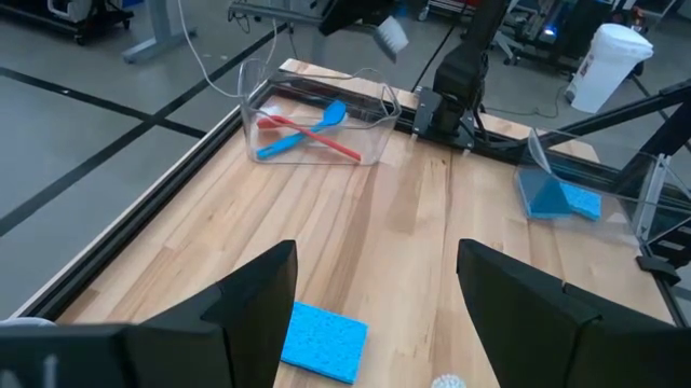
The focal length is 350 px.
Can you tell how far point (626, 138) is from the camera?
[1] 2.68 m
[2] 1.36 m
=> [1]
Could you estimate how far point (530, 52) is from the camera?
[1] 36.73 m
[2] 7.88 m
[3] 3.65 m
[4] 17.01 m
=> [3]
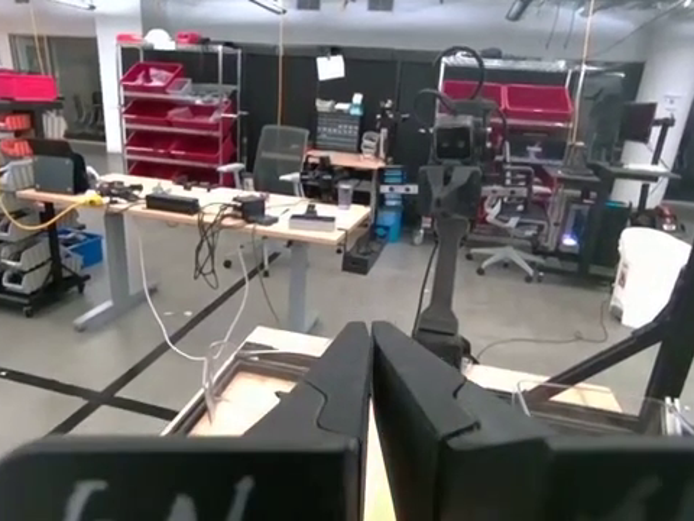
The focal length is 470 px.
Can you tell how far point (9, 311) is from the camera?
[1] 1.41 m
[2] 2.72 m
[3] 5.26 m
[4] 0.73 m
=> [2]
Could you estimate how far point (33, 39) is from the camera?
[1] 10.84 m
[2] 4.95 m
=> [2]
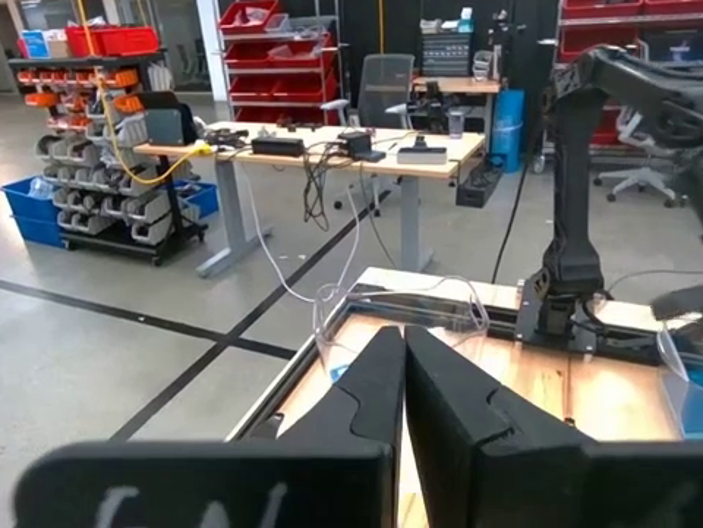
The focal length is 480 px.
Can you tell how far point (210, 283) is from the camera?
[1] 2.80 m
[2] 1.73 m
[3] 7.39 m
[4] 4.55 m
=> [1]
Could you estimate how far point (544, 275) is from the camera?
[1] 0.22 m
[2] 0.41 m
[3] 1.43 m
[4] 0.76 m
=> [4]
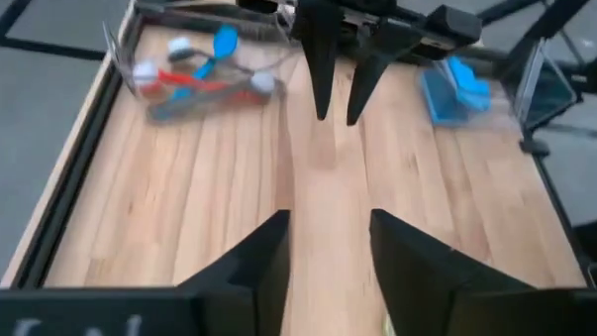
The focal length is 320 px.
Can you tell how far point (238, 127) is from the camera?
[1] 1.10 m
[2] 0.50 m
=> [2]
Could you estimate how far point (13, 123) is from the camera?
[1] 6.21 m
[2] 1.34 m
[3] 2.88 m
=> [2]
